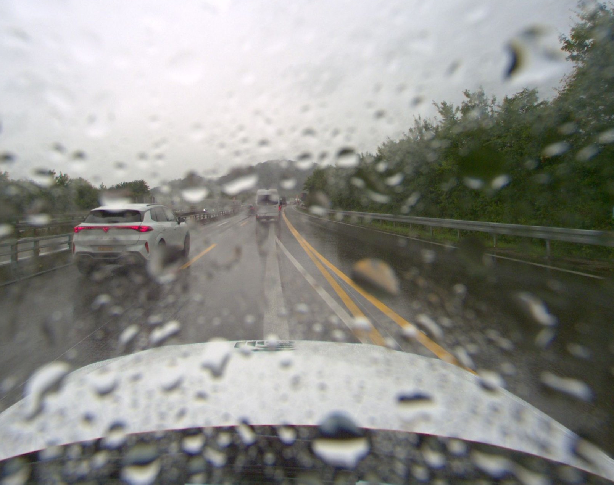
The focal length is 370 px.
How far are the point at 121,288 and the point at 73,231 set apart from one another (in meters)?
1.48

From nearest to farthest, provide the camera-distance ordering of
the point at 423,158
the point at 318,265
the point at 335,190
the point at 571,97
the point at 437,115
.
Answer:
the point at 318,265, the point at 571,97, the point at 437,115, the point at 423,158, the point at 335,190

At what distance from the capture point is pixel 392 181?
29.3 metres

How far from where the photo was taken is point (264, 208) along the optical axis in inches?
1089

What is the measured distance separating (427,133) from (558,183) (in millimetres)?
11465

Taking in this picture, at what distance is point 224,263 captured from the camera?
932 cm

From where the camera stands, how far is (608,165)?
1340cm

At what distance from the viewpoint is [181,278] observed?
730 cm

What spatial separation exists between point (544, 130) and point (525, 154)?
125 cm

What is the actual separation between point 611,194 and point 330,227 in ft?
84.8

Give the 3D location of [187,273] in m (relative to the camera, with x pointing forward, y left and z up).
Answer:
(7.80, 2.59, -0.65)

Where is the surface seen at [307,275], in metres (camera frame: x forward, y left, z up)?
(7.60, 0.05, -0.63)

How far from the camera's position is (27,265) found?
257 inches

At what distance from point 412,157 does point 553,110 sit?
44.2 feet

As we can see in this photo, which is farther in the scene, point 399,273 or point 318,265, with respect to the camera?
point 318,265

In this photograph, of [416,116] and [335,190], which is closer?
[416,116]

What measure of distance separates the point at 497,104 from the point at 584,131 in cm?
333

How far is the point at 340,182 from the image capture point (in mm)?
50043

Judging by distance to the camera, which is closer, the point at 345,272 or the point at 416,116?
the point at 345,272

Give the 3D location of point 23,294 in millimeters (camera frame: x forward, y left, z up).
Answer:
(6464, 5334, -987)

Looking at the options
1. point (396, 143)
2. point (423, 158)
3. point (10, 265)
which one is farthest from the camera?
point (396, 143)

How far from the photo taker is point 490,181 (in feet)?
57.7

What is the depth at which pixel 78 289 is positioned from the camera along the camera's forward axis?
6.66m
